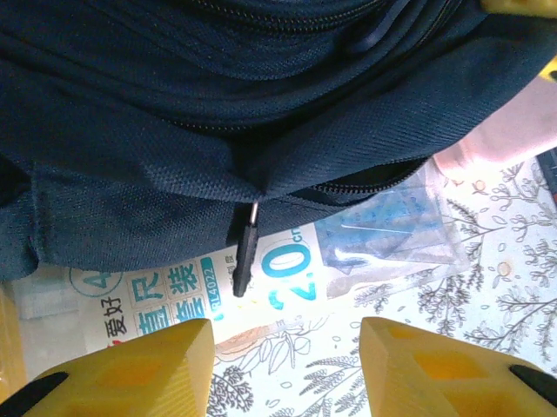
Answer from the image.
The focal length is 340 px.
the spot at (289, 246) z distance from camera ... 16.3 centimeters
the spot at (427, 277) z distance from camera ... 19.7 centimeters
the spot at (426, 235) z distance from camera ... 20.0 centimeters
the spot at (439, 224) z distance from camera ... 20.4 centimeters
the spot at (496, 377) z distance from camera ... 6.1 centimeters
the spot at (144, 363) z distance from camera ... 7.2 centimeters
